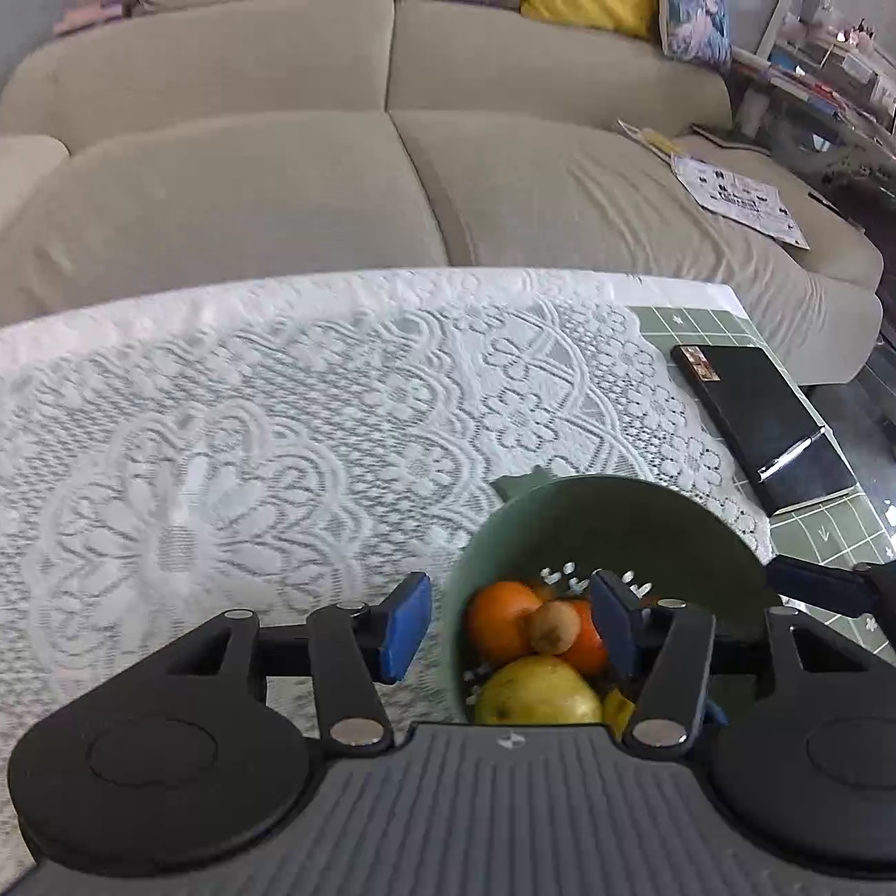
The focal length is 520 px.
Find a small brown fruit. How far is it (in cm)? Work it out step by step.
Location: (554, 625)
Edge pixels: (527, 628), (580, 628)
Apparent size = 580 - 527 = 53 px
Real size: about 2.7 cm
Distance = focal length * real size / apparent size = 520 * 2.7 / 53 = 26.5 cm
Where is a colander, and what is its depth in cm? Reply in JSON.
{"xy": [618, 523], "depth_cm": 30.9}
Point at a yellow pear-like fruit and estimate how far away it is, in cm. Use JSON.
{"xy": [542, 693], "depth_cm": 22.4}
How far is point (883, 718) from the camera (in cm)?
5.2
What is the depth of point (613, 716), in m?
0.240
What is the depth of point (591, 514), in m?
0.301
